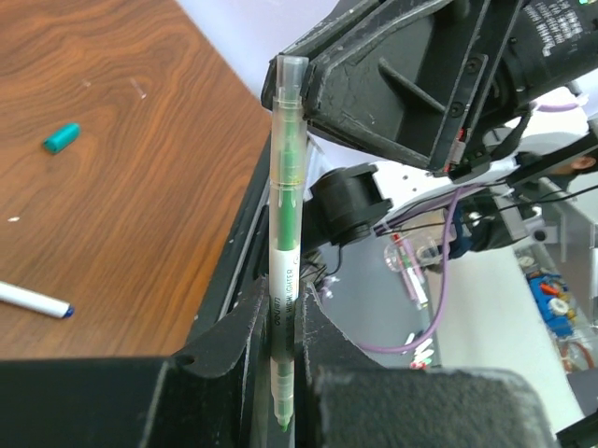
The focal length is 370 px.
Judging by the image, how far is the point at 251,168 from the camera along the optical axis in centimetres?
52.9

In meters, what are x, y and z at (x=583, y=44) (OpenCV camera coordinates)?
(0.148, -0.097, 0.192)

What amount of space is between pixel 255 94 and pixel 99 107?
36.4 cm

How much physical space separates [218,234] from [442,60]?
321 millimetres

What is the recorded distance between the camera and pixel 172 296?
33.1cm

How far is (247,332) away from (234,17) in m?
0.64

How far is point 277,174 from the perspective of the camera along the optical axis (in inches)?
3.86

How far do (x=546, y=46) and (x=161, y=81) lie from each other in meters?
0.40

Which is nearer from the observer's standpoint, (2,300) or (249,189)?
(2,300)

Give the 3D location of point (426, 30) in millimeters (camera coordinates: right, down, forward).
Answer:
(45, -74, 135)

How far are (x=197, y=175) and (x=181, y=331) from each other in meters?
0.19

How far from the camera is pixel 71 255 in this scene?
0.27 meters

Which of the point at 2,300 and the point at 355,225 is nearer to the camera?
the point at 2,300

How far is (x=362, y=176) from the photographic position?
0.43 meters

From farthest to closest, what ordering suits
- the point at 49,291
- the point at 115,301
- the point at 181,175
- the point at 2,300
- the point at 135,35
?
the point at 135,35 → the point at 181,175 → the point at 115,301 → the point at 49,291 → the point at 2,300

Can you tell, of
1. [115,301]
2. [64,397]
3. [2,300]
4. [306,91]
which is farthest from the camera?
[115,301]

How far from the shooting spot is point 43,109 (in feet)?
0.98

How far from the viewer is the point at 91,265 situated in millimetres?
282

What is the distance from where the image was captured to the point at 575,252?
24.63 inches

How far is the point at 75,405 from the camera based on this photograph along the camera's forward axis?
0.03 m

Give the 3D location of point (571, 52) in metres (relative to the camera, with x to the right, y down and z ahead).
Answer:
(0.144, -0.094, 0.194)

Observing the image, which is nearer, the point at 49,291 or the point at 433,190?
the point at 49,291

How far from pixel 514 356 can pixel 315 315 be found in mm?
2449
